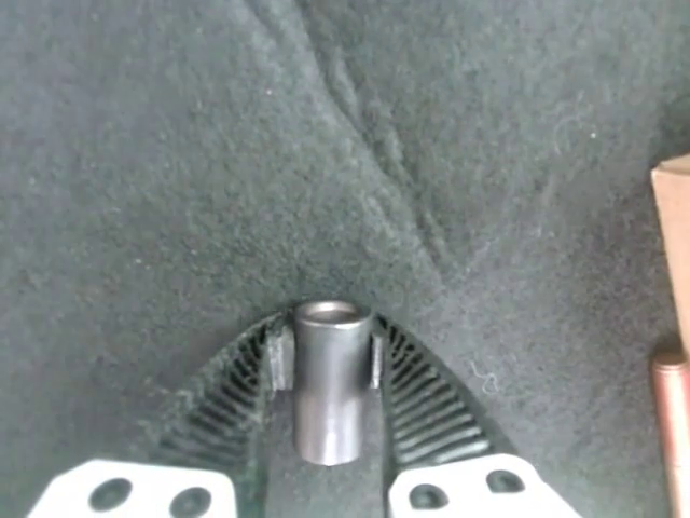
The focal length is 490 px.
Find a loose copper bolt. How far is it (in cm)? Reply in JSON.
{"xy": [674, 433], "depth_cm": 15.9}
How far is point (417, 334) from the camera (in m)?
0.15
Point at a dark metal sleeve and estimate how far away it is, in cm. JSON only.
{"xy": [331, 386], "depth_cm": 11.8}
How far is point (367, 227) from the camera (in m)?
0.14
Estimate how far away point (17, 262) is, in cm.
13.6
